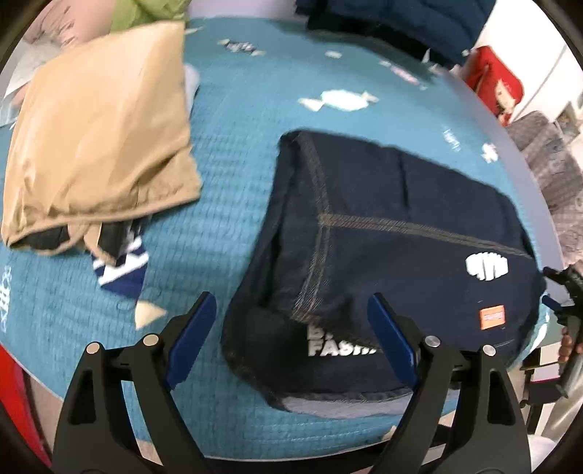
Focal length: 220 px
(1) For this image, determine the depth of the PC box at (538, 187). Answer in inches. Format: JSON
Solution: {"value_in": null}
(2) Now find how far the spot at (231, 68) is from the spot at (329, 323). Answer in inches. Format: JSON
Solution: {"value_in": 20.4}
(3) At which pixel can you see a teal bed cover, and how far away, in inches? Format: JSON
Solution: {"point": [233, 109], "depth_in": 12.3}
